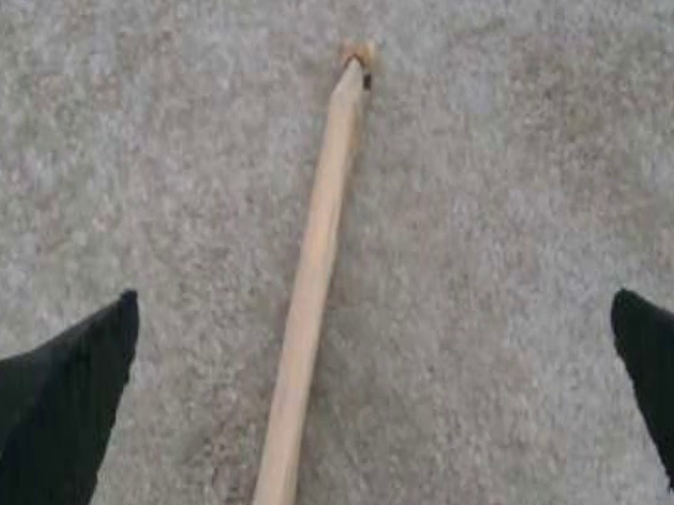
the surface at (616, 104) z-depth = 31.2 centimetres
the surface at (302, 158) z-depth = 28.9 centimetres
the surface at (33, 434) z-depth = 8.6 centimetres
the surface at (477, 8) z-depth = 33.7 centimetres
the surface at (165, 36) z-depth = 31.8 centimetres
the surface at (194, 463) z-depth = 22.2 centimetres
